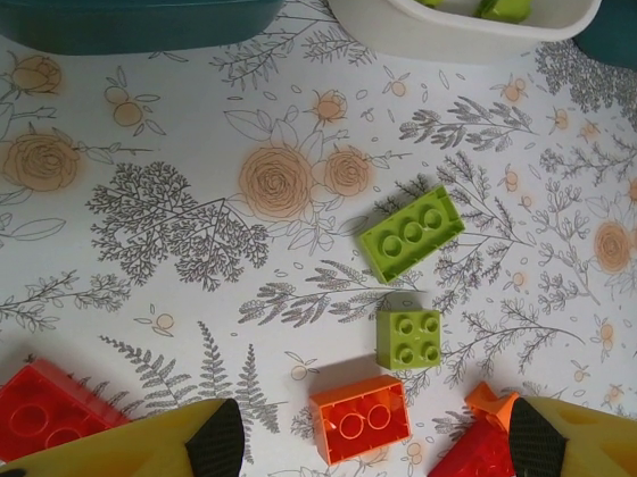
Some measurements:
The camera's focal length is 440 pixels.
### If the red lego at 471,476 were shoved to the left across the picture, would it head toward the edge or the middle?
the middle

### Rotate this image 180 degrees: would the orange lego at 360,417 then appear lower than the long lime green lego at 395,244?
no

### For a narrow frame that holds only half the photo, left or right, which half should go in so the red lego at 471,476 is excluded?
left

